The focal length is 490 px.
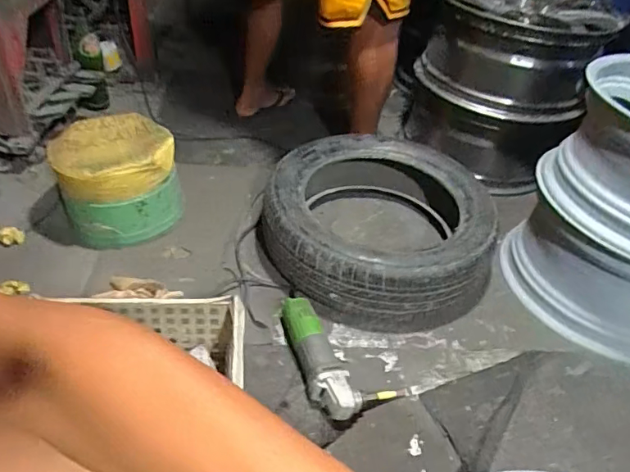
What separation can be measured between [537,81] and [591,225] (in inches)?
16.67

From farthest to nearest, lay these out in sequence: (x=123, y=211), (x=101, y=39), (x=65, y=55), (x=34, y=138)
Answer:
1. (x=101, y=39)
2. (x=65, y=55)
3. (x=34, y=138)
4. (x=123, y=211)

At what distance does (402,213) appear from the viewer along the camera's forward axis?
1237mm

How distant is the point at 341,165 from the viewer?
1.225 metres

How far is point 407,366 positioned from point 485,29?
793 millimetres

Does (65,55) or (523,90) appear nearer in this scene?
(523,90)

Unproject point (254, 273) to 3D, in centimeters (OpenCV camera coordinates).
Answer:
(-12.5, 7.7, 101.7)

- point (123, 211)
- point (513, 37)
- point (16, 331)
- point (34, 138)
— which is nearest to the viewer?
point (16, 331)

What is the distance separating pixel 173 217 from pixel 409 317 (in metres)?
0.547

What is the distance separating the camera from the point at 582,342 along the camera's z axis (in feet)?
3.226

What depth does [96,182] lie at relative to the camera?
37.88 inches

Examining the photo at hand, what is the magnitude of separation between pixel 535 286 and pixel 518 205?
399mm

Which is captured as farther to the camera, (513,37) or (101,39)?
(101,39)

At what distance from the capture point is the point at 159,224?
1072 millimetres

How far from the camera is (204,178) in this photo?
4.321 feet

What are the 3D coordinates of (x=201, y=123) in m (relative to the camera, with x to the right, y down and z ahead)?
(-0.349, -0.345, 1.513)

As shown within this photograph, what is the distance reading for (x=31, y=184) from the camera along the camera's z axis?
4.209 ft

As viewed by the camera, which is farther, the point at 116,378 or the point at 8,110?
the point at 8,110

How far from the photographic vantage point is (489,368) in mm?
903

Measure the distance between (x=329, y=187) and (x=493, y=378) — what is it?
60.0 centimetres

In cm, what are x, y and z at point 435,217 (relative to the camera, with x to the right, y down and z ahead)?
(29.9, -4.6, 121.8)

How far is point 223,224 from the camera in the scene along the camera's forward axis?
1140 millimetres

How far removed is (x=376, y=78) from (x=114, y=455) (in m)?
1.103
